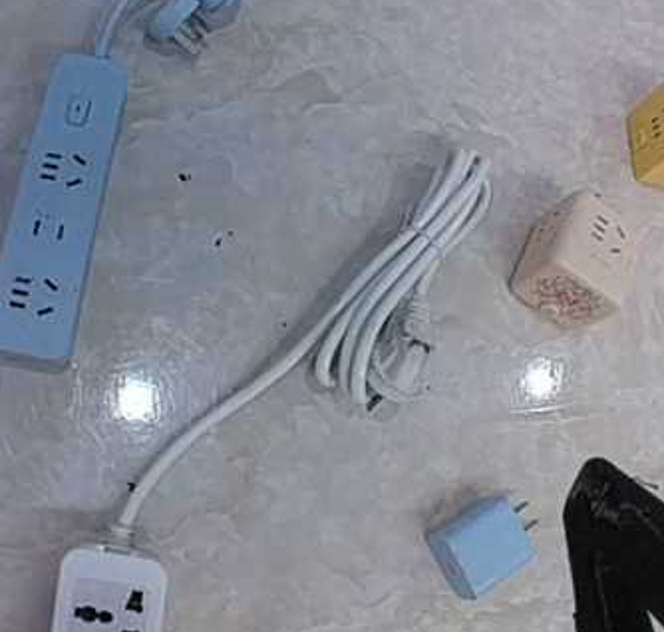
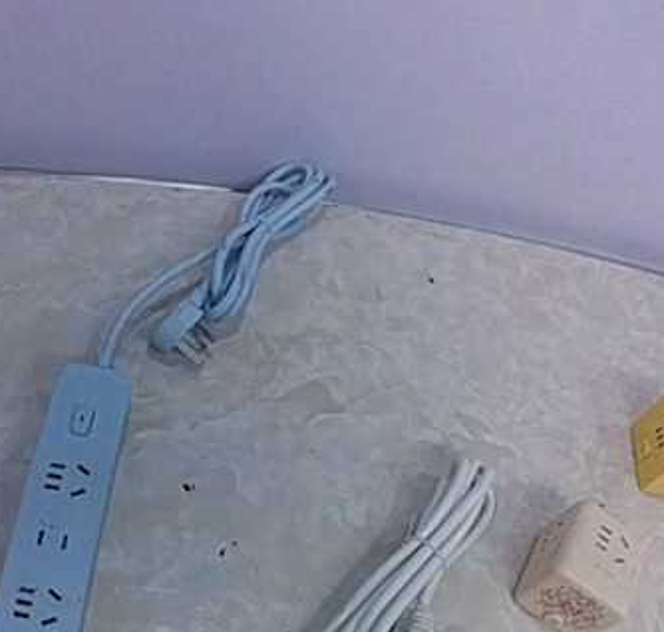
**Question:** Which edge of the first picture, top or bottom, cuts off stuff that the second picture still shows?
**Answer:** top

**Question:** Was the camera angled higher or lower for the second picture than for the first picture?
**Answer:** higher

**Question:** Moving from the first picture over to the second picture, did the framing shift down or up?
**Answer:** up

